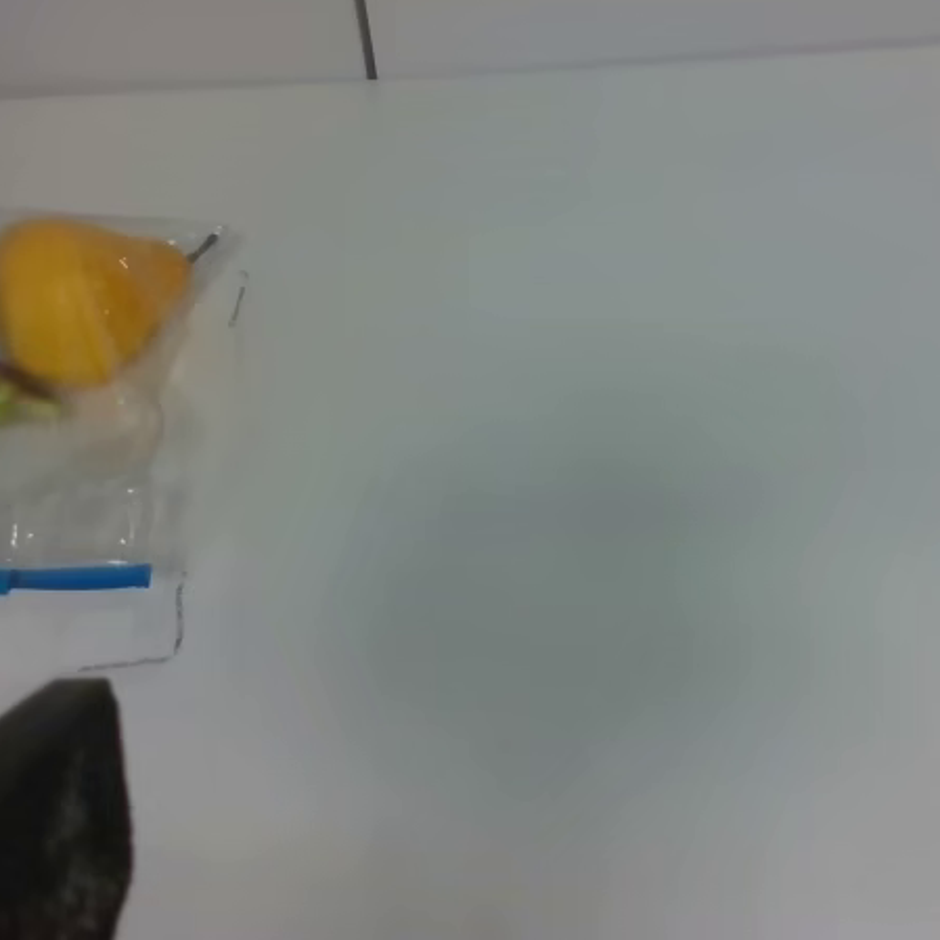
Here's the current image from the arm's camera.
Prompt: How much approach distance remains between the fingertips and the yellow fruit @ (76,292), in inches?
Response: I'd say 14.7 inches.

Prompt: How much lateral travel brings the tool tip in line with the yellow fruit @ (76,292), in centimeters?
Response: It's 17.5 centimeters left.

